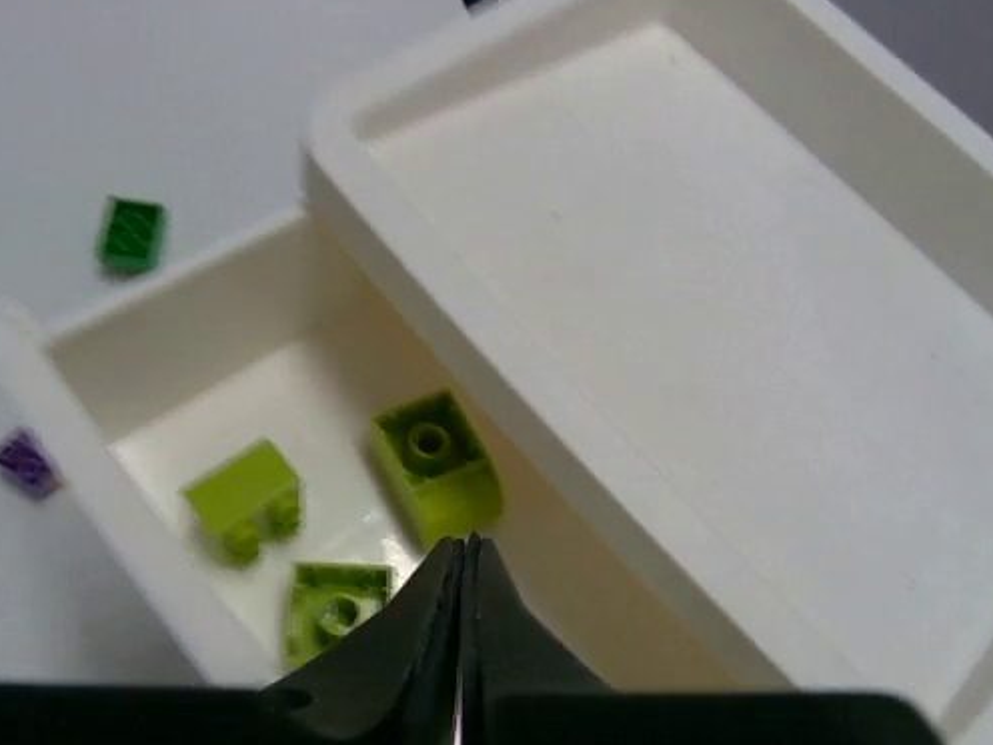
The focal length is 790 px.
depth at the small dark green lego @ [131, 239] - 47.7 cm
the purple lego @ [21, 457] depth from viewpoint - 40.2 cm
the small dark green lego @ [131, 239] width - 3.5 cm
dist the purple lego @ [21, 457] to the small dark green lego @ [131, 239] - 15.6 cm
